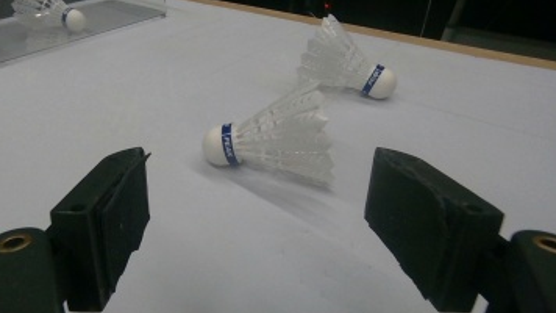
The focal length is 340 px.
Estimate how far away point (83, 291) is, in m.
0.071
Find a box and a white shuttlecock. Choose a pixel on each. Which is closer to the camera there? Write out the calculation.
Box: at (117, 0), depth ≈ 42.7 cm
White shuttlecock: at (335, 64), depth ≈ 28.2 cm
Depths: 28.2 < 42.7
Closer to the camera: white shuttlecock
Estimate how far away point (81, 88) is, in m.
0.315
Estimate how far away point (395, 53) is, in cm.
37.3
